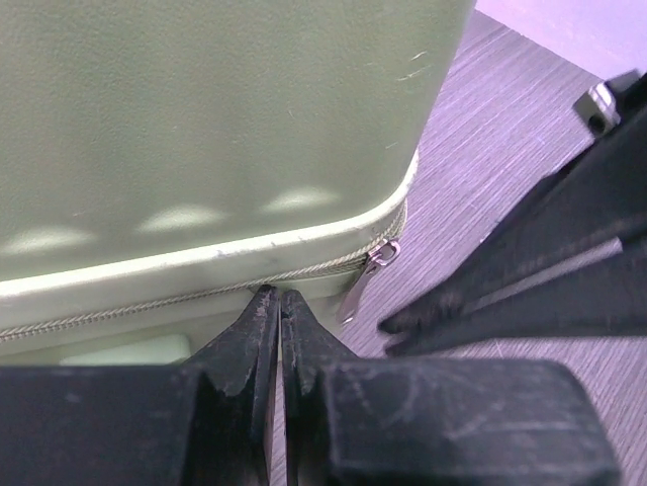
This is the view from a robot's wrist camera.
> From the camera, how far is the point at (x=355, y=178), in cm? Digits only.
12.0
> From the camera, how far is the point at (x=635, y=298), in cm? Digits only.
9.2
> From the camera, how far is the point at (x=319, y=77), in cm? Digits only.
9.4
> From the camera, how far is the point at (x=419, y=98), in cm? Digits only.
11.0
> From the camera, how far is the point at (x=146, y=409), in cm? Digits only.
3.1
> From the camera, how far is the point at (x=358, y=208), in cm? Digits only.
12.8
